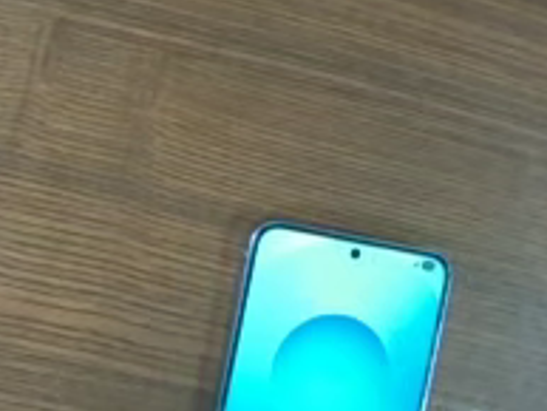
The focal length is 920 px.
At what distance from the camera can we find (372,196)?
31.8cm

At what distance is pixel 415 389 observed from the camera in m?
0.318

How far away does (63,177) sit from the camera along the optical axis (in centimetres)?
28.5

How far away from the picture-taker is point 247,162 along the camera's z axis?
304 millimetres

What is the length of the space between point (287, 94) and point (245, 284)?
0.210ft

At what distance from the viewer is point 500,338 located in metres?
0.338

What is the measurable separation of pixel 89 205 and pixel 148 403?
6.8 centimetres

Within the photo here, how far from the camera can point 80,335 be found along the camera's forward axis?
290 mm

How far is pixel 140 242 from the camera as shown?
294mm

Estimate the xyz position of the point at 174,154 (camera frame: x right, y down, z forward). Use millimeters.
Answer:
(-33, -17, 295)

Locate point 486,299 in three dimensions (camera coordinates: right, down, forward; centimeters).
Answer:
(7.3, 3.2, 33.5)

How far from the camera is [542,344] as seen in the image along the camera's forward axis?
1.126ft

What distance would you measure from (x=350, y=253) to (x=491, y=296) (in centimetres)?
6.0

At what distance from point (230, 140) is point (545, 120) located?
0.378ft

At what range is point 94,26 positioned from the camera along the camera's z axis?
284 millimetres

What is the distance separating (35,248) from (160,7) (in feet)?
0.283

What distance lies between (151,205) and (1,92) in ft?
0.195

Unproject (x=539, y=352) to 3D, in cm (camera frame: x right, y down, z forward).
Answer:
(9.3, 5.2, 34.3)
